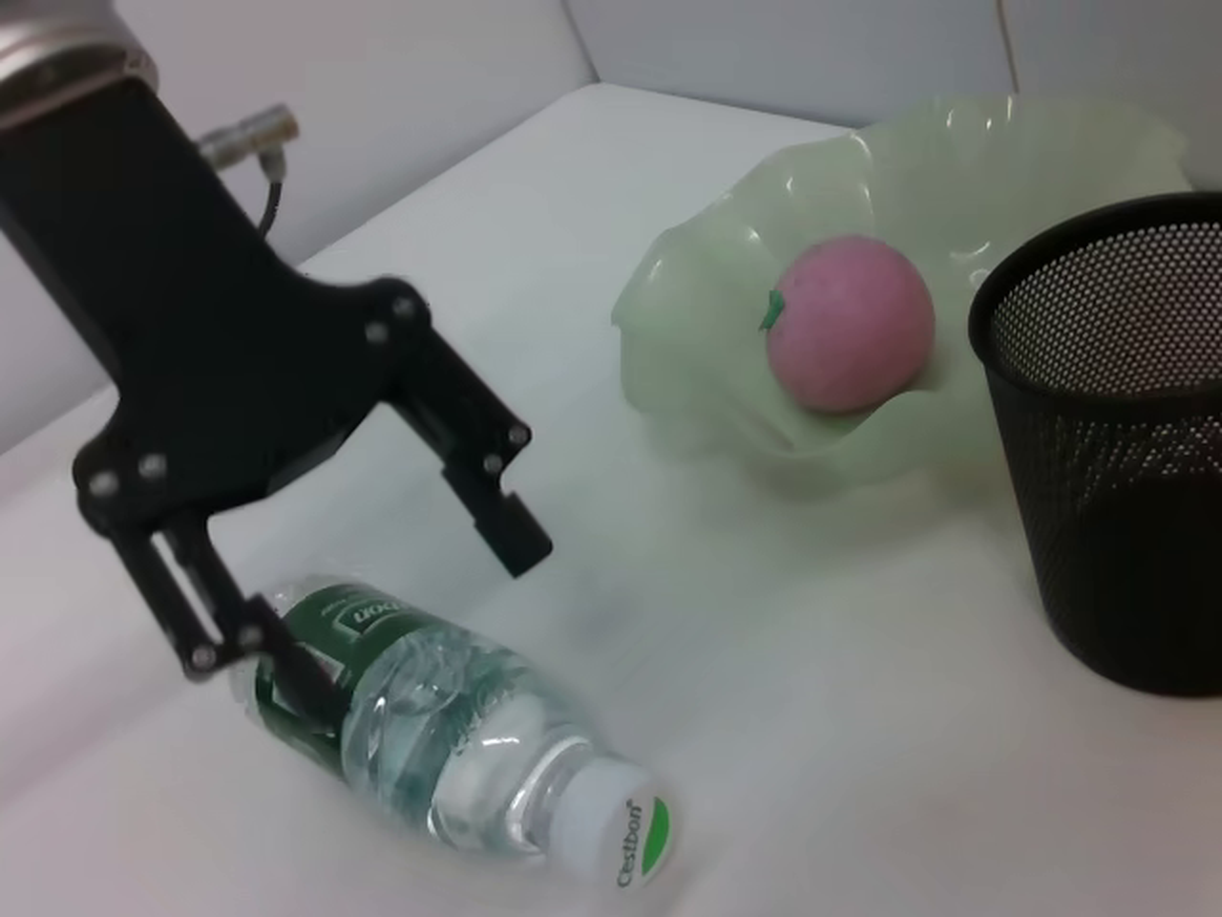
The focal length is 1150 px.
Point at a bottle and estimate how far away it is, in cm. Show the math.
Location: (440, 746)
Edge pixels: (415, 827), (509, 650)
Span in the image = sqrt((509 - 415)^2 + (827 - 650)^2) = 200 px
True span ≈ 5.6 cm
Depth = focal length * true span / span in the image = 1150 * 5.6 / 200 = 32.2 cm
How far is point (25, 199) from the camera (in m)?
0.261
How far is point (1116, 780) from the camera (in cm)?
29.5
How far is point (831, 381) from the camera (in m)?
0.420
